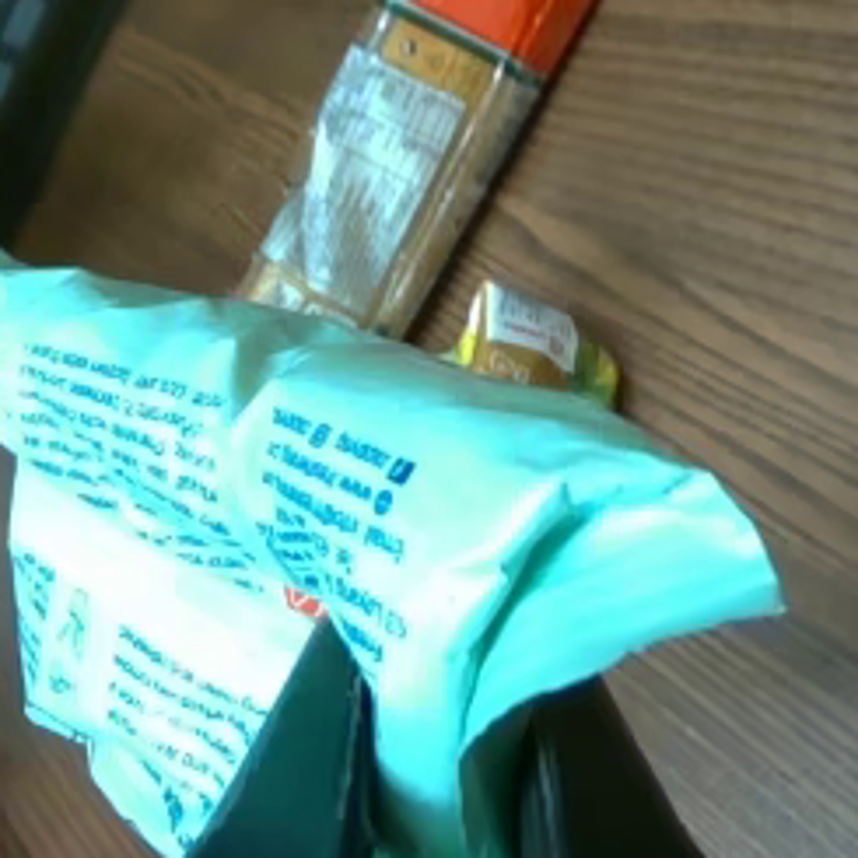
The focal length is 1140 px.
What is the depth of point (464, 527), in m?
0.077
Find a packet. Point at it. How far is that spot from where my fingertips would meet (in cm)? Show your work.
Where the fingertips would meet: at (442, 685), depth ≈ 9.5 cm
Packet: at (460, 47), depth ≈ 37.5 cm
Ahead = object depth - fingertip depth = 37.5 - 9.5 = 28.0 cm
Right of the fingertips ≈ 0.5 cm
Down from the fingertips ≈ -10.8 cm
Distance = √(ahead² + right² + down²) = √(28.0² + 0.5² + (-10.8)²) = 30.0 cm
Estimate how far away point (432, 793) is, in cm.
7.7
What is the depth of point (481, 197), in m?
0.405
